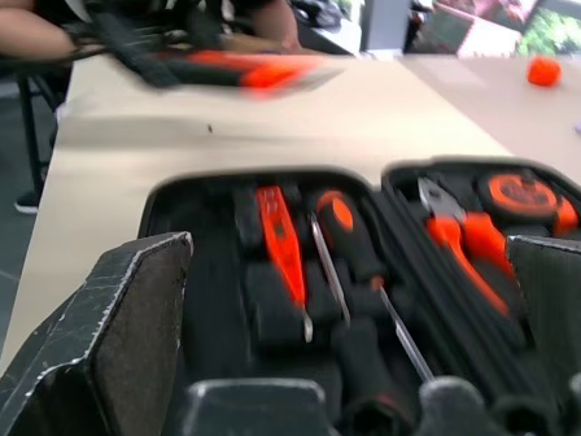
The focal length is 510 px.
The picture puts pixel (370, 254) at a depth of 0.279 m.
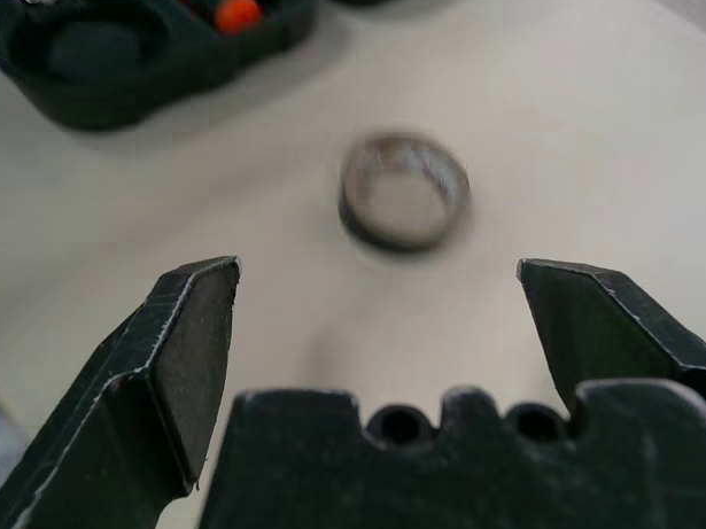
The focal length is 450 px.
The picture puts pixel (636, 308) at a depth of 0.069 m.
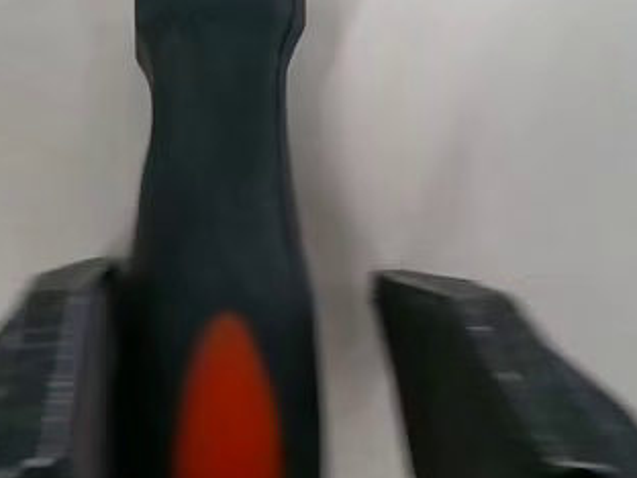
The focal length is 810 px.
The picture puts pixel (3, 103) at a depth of 0.105 m.
